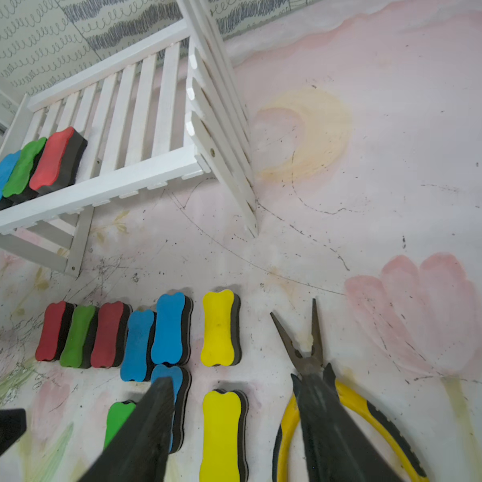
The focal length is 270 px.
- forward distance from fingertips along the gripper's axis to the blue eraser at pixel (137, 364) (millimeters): 143
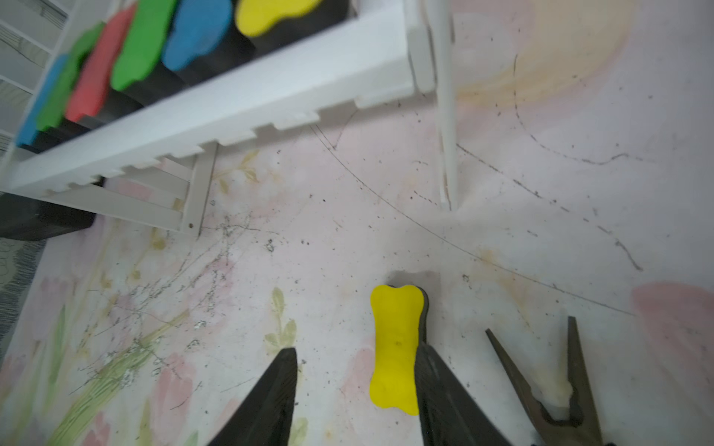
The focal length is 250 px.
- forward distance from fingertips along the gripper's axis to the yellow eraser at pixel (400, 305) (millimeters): 64
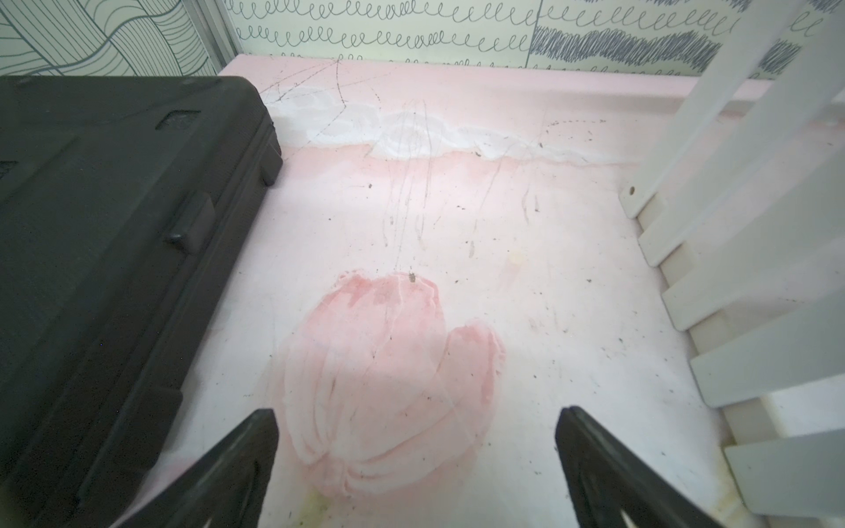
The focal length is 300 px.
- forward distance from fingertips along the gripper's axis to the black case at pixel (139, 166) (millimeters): 87
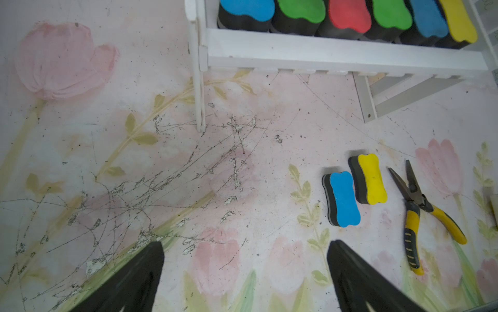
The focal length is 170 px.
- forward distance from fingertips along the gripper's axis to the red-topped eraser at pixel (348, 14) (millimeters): 97
